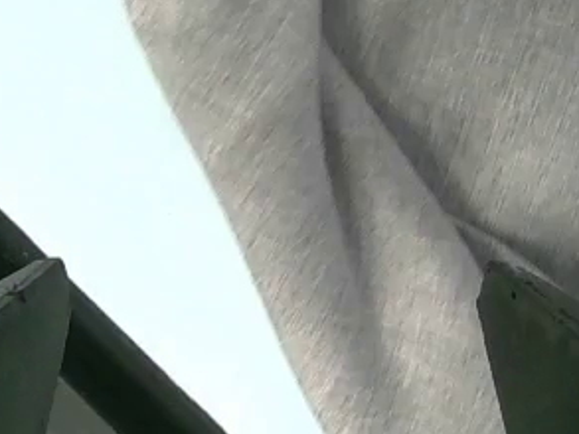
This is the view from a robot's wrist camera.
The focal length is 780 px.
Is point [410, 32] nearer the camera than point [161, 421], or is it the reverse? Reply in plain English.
Closer: point [410, 32]
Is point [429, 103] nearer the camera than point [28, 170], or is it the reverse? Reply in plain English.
Closer: point [429, 103]
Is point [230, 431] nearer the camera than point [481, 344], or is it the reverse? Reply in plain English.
Closer: point [481, 344]
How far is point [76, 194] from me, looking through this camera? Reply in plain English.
The depth is 270mm.
